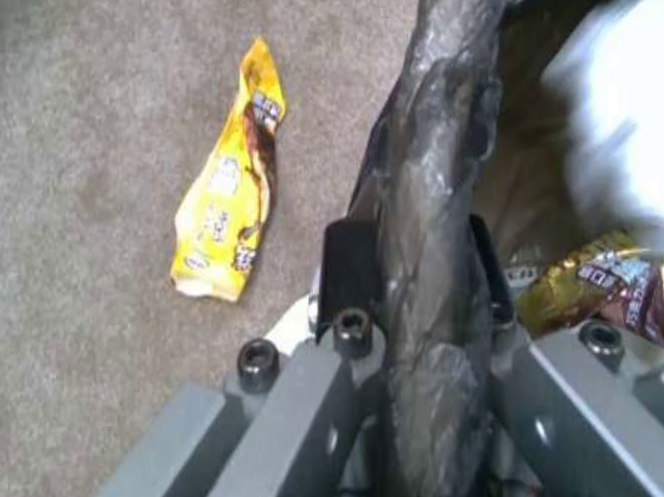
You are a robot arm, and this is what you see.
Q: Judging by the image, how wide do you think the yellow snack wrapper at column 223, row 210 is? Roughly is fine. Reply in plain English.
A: Looks like 0.07m.
